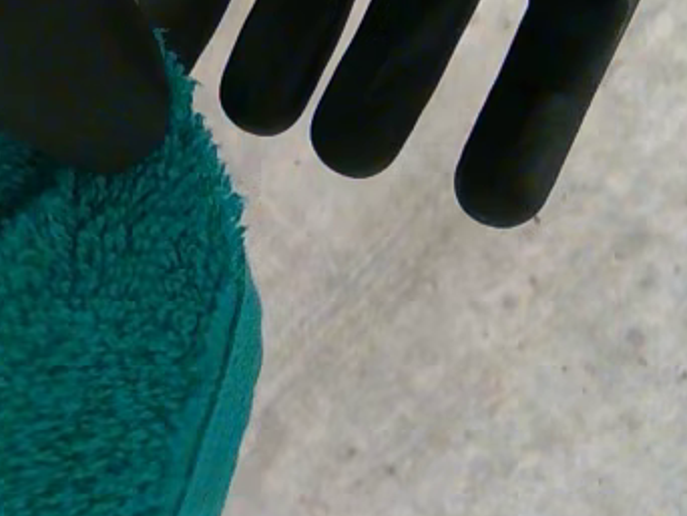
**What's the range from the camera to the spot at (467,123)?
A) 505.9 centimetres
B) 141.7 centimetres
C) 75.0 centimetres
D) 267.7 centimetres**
C

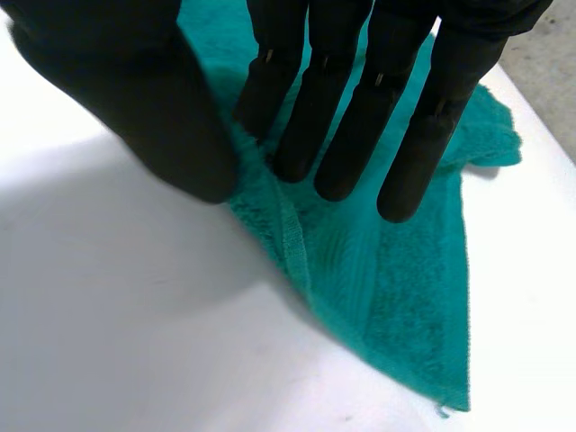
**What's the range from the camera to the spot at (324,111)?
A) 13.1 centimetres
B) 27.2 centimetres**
A

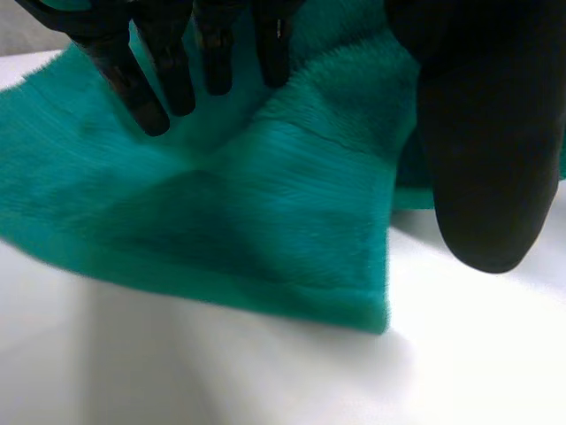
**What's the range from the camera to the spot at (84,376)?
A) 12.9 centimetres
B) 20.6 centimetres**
A

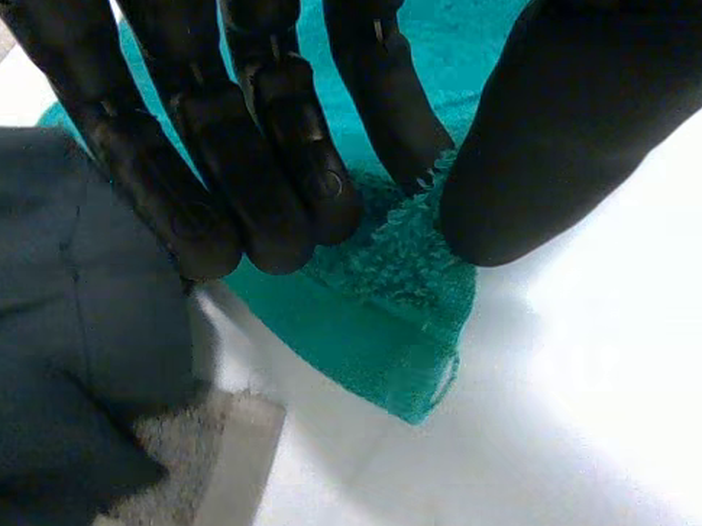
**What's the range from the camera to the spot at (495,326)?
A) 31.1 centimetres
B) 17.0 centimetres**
B

